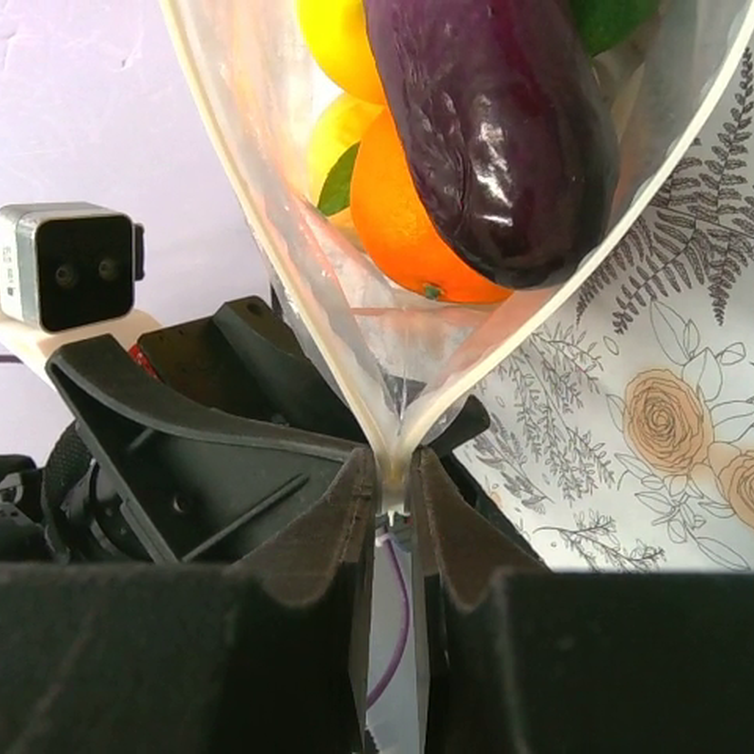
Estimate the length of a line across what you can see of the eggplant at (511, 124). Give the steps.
Actual span ≈ 4.4 cm
Edges: (406, 160), (600, 95)
Apparent span = √((600 - 406)² + (160 - 95)²) = 205 px
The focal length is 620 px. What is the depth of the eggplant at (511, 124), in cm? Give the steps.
Distance = focal length · actual span / apparent span = 620 · 4.4 / 205 = 13.3 cm
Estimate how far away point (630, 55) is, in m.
0.18
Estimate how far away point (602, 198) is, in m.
0.13
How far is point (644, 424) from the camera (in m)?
0.23
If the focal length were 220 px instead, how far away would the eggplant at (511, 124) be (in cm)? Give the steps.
Distance = focal length · actual span / apparent span = 220 · 4.4 / 205 = 4.7 cm
